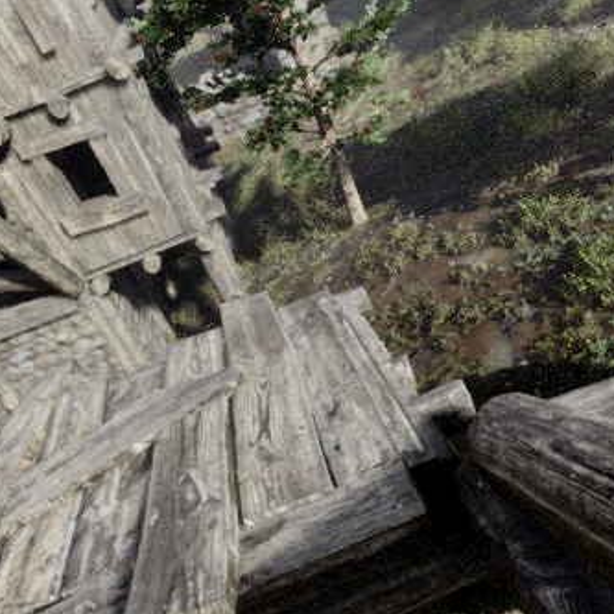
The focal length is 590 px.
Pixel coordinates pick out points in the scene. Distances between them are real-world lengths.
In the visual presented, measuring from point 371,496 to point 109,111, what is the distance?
8.41 metres

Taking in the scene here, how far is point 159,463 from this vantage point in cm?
337

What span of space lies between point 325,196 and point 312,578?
13.8 m

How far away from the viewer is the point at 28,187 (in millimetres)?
9637

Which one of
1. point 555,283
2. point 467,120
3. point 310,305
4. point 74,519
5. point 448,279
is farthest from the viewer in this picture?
point 467,120

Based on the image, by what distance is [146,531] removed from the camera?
2.80 metres

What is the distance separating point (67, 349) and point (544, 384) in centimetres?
813

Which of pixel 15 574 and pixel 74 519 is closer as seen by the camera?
pixel 15 574

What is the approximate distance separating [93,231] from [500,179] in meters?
7.77

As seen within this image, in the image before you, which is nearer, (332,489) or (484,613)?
(332,489)

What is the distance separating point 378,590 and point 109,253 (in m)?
8.83

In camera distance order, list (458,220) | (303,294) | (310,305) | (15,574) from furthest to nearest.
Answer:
(303,294)
(458,220)
(310,305)
(15,574)

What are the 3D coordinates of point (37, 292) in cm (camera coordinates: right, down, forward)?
(-456, -20, 999)

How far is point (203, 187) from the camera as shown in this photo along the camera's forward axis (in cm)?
1222

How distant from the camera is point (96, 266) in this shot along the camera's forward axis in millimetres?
10406

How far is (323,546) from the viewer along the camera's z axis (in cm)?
252

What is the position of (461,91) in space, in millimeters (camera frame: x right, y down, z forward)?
(3946, -5354, 16599)

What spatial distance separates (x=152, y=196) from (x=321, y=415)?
764 cm

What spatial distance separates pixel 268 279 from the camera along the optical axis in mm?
14636

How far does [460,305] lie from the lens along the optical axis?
9.91 m

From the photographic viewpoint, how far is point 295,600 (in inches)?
103

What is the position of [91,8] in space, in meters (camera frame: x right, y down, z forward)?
(-3.01, -4.03, 8.94)

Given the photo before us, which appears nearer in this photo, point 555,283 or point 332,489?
point 332,489
